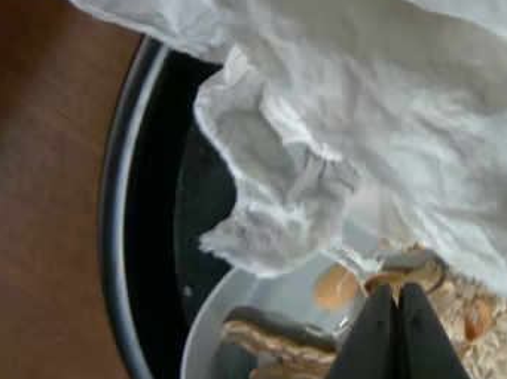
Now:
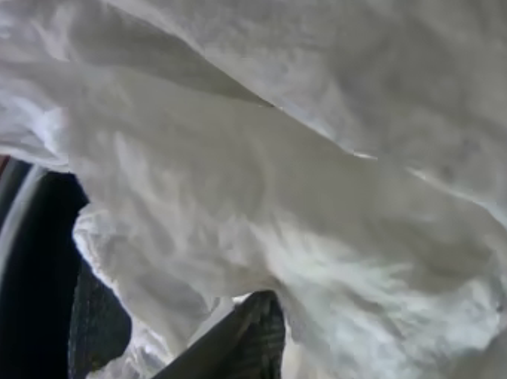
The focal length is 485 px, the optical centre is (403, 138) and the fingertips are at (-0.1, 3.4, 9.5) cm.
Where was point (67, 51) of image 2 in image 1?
out of view
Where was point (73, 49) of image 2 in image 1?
out of view
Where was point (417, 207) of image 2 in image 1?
[469, 53]
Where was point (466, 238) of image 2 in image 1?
out of view
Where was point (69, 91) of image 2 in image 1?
out of view
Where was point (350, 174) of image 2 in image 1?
[419, 34]
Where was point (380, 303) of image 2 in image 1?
[446, 128]
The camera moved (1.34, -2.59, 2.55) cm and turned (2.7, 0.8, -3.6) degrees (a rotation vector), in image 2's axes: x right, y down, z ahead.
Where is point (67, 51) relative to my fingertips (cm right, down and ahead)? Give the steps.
Match in image 1: out of view, so can't triangulate
Depth ≈ 8.6 cm
Right of the camera = (x - centre x) · depth / focal length = (67 - 403) · 8.6 / 485 = -6.0 cm
Down from the camera = (y - centre y) · depth / focal length = (51 - 138) · 8.6 / 485 = -1.5 cm
From the fingertips = (right, down, depth) - fingertips = (-6.0, -1.5, 8.6) - (-0.1, 3.4, 9.5) = (-5.9, -4.9, -0.9) cm
Between the fingers? no
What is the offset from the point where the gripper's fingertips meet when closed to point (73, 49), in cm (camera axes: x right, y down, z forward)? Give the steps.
Match in image 1: out of view, so can't triangulate
Depth ≈ 8.6 cm
Right of the camera = (x - centre x) · depth / focal length = (73 - 403) · 8.6 / 485 = -5.9 cm
Down from the camera = (y - centre y) · depth / focal length = (49 - 138) · 8.6 / 485 = -1.6 cm
From the fingertips = (right, down, depth) - fingertips = (-5.9, -1.6, 8.6) - (-0.1, 3.4, 9.5) = (-5.8, -5.0, -0.9) cm
Between the fingers? no
